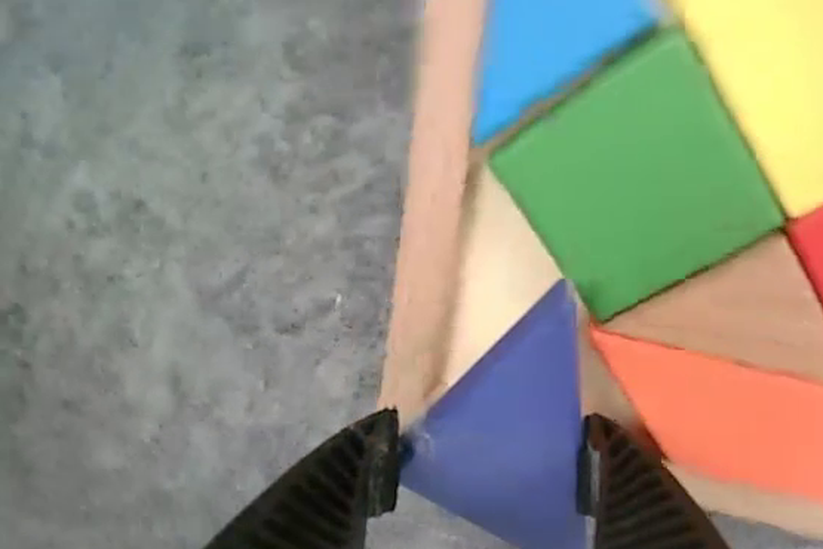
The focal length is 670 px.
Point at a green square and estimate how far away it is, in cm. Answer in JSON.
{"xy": [633, 178], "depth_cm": 11.0}
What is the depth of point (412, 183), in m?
0.121
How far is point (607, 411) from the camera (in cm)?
13.6
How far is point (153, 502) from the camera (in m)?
0.172
